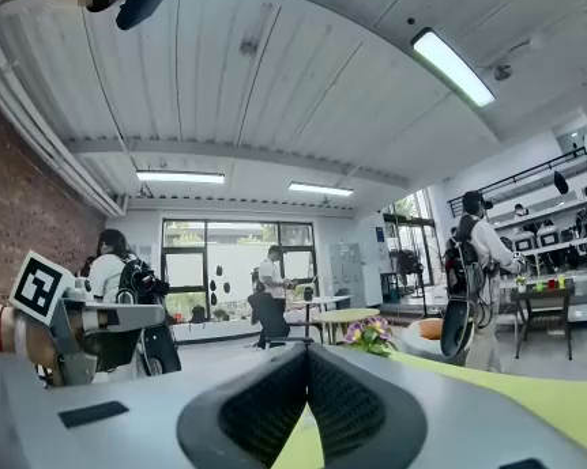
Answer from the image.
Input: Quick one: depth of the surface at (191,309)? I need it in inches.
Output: Its depth is about 151.9 in.
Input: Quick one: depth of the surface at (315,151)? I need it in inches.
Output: Its depth is about 115.9 in.
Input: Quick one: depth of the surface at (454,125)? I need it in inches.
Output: Its depth is about 86.3 in.
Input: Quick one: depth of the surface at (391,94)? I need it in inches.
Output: Its depth is about 73.6 in.
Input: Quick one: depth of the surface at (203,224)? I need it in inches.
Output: Its depth is about 169.0 in.
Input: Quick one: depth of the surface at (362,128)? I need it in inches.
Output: Its depth is about 96.2 in.
